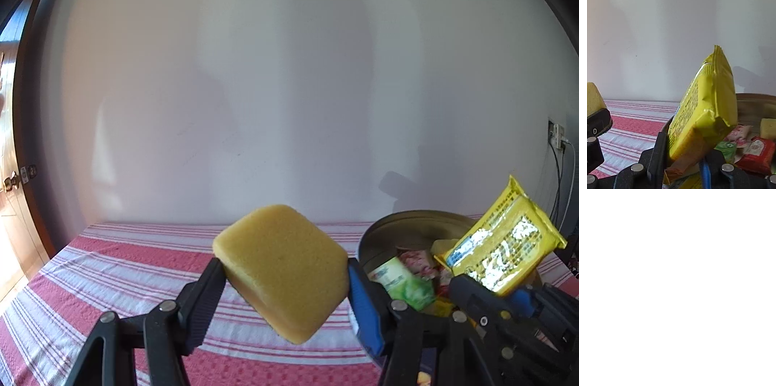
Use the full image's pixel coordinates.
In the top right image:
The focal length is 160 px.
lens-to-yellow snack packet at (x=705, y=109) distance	2.6 inches
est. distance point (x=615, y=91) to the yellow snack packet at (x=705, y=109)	18.4 inches
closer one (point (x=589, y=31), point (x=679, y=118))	point (x=679, y=118)
